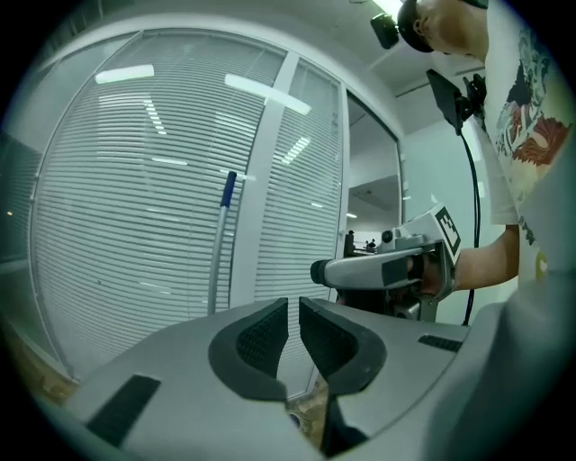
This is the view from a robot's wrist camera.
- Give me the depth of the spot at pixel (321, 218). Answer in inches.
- 26.5 inches.
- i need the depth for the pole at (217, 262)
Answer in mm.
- 394 millimeters.
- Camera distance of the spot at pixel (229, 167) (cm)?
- 47.0 centimeters.
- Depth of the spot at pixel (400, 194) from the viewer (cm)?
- 125.5 centimeters.
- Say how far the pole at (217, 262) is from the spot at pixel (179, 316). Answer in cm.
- 29.6 centimeters.
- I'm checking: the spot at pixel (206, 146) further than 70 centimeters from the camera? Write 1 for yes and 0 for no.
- 0
